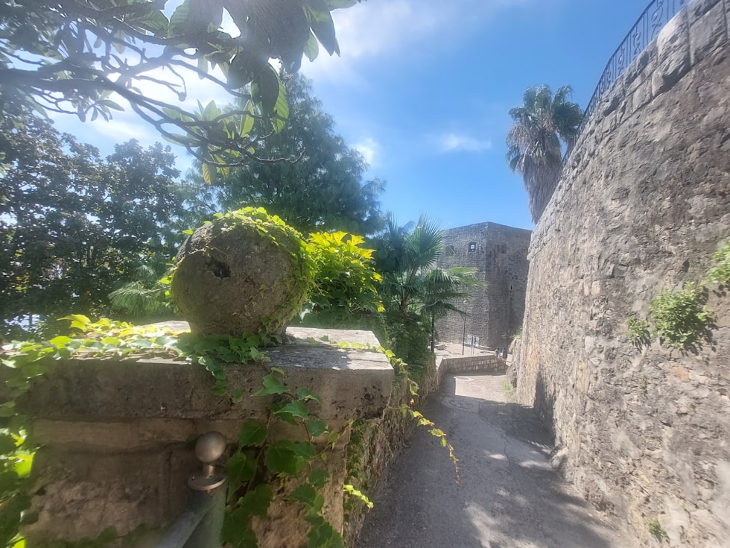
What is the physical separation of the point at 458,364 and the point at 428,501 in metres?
10.2

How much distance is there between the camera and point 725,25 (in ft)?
9.80

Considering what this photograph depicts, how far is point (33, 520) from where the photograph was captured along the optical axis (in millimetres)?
913

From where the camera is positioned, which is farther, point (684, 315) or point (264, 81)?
point (684, 315)

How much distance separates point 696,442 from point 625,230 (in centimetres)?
241

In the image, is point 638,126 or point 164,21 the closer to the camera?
point 164,21

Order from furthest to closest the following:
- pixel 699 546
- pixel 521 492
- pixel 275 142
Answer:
pixel 275 142 → pixel 521 492 → pixel 699 546

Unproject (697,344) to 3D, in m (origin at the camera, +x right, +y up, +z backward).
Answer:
(3.09, -0.65, -2.90)

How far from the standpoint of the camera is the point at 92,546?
0.95 metres

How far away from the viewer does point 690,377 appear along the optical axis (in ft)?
9.60

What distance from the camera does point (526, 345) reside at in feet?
30.6

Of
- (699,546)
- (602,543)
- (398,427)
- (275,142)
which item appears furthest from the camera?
(275,142)

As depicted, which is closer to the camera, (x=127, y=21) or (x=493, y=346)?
(x=127, y=21)

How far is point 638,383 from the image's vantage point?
3.53 m

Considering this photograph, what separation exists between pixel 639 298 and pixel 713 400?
125cm

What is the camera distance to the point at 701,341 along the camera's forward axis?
2869mm

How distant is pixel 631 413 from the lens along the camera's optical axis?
359 cm

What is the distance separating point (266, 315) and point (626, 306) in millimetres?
4466

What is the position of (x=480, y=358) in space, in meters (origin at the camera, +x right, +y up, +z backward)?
(5.61, -4.13, -15.28)

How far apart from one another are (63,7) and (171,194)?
395 inches

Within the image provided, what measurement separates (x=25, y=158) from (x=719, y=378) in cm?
1397

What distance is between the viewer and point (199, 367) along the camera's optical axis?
0.99 meters

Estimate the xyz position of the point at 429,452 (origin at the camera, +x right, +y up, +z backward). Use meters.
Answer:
(1.14, -3.13, -5.52)
